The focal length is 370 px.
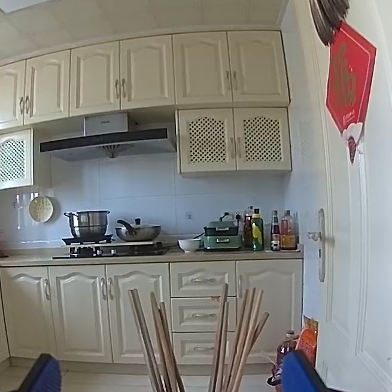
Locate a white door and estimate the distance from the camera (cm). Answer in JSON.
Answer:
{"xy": [376, 234], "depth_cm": 75.9}

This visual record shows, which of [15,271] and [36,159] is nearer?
[15,271]

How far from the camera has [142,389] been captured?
6.469ft

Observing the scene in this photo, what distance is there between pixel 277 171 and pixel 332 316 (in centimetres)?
149.4

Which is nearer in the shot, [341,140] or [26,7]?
[341,140]

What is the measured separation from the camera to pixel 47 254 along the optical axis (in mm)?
2473

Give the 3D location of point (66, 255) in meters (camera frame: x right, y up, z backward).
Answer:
(-0.886, -0.392, -2.384)

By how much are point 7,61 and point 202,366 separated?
105.21 inches

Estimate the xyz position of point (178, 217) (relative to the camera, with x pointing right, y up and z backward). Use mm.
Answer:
(-126, -152, -2690)

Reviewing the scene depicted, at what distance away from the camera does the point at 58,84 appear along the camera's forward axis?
2464 millimetres

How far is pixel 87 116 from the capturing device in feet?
8.101

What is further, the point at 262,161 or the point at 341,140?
the point at 262,161

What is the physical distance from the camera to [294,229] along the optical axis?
2.317 metres

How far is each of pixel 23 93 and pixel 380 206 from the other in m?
2.548

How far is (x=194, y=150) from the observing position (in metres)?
2.484

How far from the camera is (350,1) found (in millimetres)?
776

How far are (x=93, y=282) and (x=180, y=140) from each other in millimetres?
1097

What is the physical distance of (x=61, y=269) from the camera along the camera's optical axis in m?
2.257
